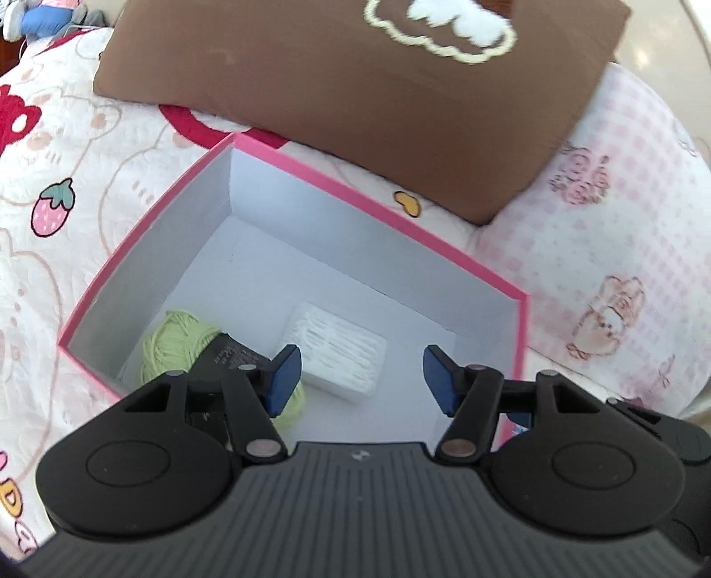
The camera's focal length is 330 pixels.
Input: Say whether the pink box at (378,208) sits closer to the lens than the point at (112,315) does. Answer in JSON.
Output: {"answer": false}
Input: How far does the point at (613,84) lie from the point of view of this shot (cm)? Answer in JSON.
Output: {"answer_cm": 25.9}
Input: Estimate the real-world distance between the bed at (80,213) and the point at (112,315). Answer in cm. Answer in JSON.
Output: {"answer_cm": 17.9}
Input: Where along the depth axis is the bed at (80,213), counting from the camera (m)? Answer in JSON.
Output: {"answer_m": 0.255}
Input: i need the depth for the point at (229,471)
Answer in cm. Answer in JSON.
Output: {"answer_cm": 5.3}
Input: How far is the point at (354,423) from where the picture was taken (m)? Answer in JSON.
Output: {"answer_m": 0.270}
